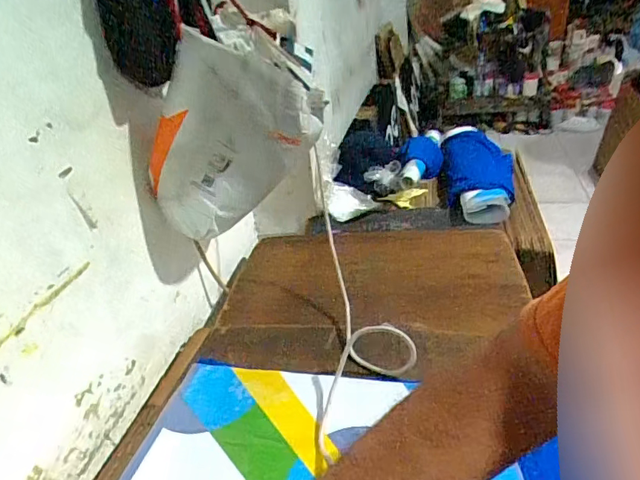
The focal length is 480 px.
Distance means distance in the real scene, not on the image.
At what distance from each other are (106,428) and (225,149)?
451mm

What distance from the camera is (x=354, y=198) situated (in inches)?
46.67

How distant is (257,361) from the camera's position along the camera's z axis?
80.5 centimetres

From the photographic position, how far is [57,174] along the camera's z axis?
23.82 inches

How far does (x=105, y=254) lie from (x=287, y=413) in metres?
0.353

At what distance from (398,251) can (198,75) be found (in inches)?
21.13

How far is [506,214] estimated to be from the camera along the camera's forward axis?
1050 millimetres

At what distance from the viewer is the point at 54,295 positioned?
1.983ft

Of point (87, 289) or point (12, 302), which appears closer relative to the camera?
point (12, 302)

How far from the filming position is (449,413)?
34.6cm

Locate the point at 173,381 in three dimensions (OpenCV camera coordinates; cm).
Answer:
(-24.7, 23.8, 80.2)

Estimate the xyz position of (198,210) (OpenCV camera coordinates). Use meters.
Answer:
(-0.195, -0.048, 0.762)

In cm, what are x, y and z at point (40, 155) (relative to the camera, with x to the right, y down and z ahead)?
(-34.1, -10.3, 58.1)

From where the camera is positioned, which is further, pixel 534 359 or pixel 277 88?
pixel 277 88

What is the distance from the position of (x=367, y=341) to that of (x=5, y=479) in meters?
0.481

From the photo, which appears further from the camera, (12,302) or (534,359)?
(12,302)

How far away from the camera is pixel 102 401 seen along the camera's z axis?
698 millimetres

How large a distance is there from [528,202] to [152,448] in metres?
0.934

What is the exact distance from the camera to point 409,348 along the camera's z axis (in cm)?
71.2

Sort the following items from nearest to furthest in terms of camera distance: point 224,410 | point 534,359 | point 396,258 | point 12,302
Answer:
point 534,359 < point 12,302 < point 224,410 < point 396,258

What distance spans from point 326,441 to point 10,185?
50.4 cm

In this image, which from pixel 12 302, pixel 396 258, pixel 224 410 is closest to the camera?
pixel 12 302

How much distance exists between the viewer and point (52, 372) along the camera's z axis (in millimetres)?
609
